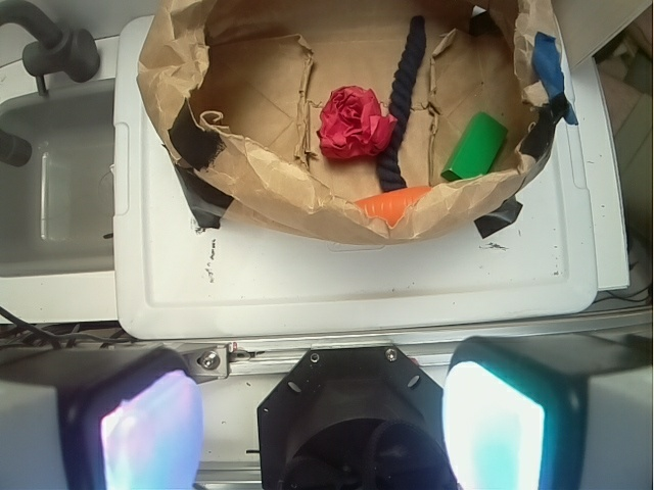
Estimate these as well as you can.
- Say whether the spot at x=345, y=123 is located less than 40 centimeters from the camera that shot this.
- Yes
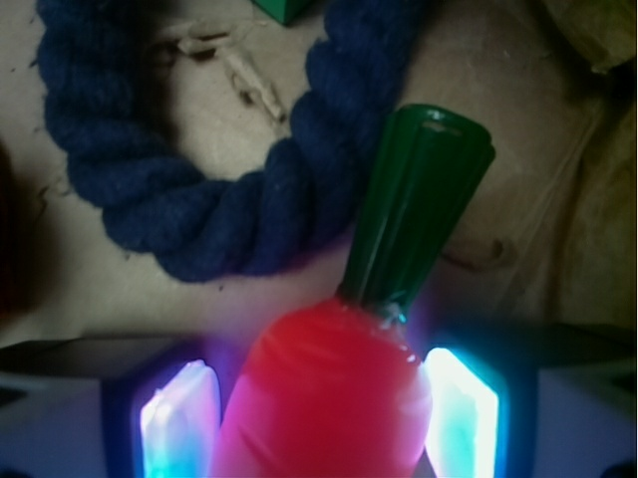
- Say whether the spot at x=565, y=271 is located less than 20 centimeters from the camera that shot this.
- Yes
